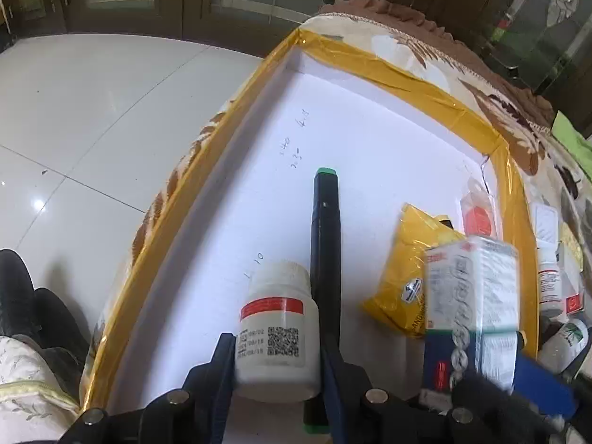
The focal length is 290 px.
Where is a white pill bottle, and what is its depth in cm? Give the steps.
Position in the image: (277, 323)
Edge pixels: (238, 331), (319, 331)
Size in the image = 319 - 238 = 81 px
Physical size: about 3.1 cm
Depth = focal length * physical size / size in the image = 290 * 3.1 / 81 = 11.1 cm
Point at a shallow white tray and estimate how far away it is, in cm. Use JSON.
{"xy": [384, 72], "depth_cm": 20.0}
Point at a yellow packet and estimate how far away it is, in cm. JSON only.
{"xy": [410, 271], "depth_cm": 14.5}
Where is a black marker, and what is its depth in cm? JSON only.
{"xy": [325, 248], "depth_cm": 15.2}
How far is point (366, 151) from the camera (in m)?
0.200
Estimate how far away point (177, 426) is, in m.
0.069
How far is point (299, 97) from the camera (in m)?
0.207
